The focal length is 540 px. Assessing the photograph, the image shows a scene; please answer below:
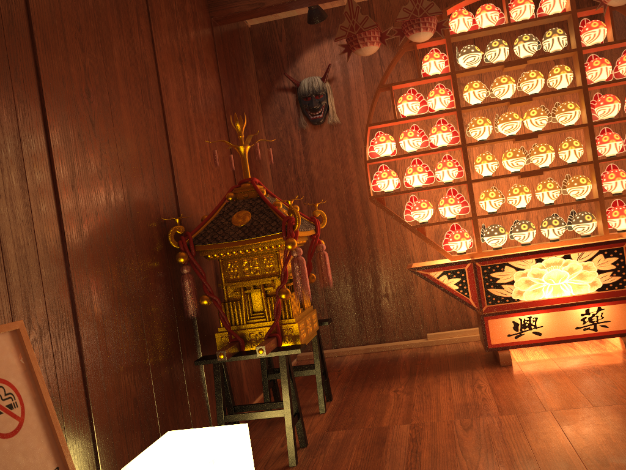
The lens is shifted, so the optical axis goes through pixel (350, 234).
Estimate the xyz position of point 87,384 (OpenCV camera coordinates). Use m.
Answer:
(-0.82, 0.47, 1.68)

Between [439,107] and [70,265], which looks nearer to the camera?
[70,265]

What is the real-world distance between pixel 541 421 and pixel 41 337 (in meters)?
1.86

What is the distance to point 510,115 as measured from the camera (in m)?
3.21

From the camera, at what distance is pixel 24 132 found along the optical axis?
1583 mm

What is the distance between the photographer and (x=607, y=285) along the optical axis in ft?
9.97

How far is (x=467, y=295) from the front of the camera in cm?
316

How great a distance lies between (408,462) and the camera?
202cm

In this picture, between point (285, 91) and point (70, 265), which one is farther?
point (285, 91)

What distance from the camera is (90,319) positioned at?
68.6 inches

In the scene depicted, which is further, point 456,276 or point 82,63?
point 456,276

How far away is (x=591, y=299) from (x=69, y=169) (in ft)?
8.79

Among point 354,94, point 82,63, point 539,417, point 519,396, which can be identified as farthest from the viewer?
point 354,94

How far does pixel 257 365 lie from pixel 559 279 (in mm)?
1819

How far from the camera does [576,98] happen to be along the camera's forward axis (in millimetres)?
3747

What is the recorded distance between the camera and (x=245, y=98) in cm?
372

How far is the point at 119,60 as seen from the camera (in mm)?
2166

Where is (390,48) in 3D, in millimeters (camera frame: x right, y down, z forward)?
(287, -1357, 3926)

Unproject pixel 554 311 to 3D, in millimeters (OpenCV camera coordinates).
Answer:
(1164, 435, 3085)

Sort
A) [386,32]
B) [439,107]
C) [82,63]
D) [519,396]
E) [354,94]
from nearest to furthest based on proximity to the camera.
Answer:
[82,63] < [519,396] < [386,32] < [439,107] < [354,94]

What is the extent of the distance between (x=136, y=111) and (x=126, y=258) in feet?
2.12

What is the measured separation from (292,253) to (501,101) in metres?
1.73

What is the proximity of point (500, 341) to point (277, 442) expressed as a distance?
4.68ft
